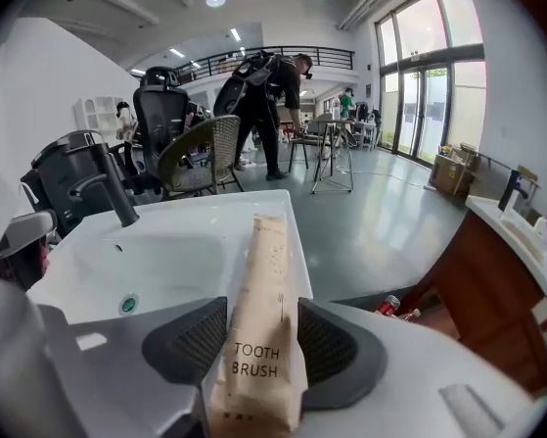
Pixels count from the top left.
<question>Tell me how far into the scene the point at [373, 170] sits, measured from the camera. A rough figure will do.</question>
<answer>The distance from the camera to the point at [373, 170] is 7 ft.</answer>
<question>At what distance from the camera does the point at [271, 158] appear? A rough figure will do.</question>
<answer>The z-distance from the camera to the point at [271, 158] is 5 ft.</answer>
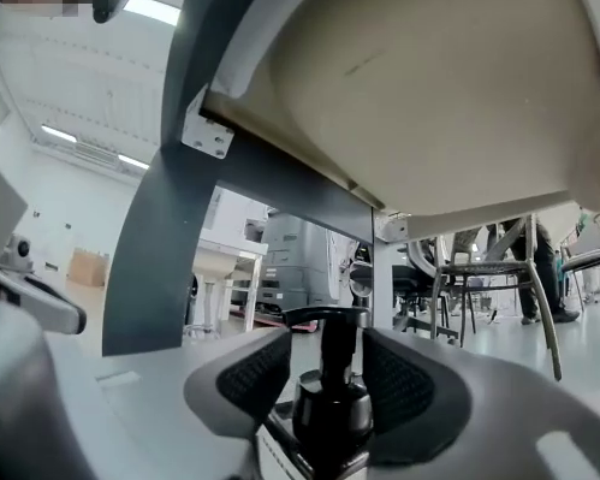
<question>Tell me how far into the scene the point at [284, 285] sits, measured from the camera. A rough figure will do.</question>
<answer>The distance from the camera to the point at [284, 285] is 4 ft.</answer>
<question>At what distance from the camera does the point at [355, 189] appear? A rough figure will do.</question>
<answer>The z-distance from the camera to the point at [355, 189] is 1 ft.</answer>
